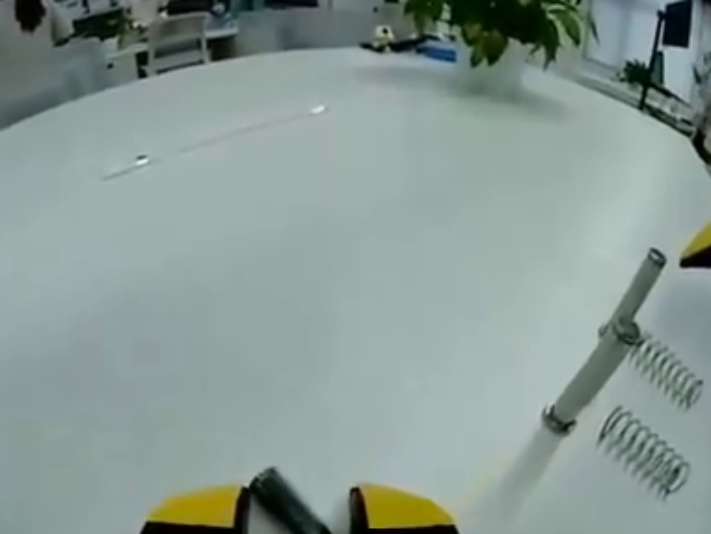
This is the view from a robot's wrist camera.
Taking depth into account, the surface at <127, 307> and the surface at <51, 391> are 6.2 cm apart.
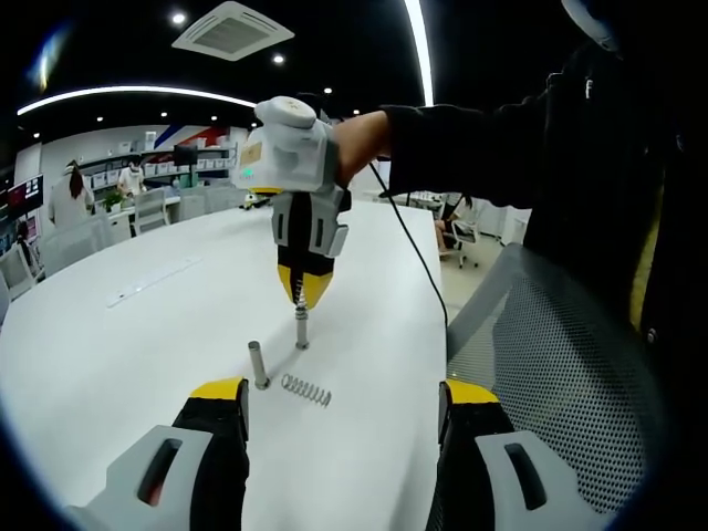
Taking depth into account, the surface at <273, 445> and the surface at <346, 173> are 25.4 cm apart.
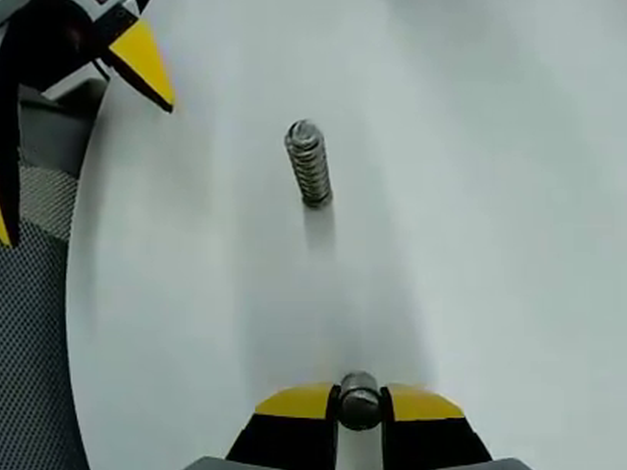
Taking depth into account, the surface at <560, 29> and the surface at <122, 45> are 39.1 cm apart.
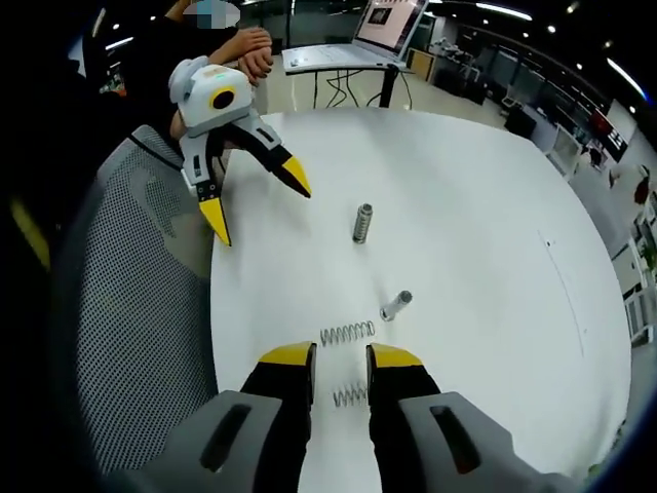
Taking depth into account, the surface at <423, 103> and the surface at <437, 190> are 295.1 cm apart.
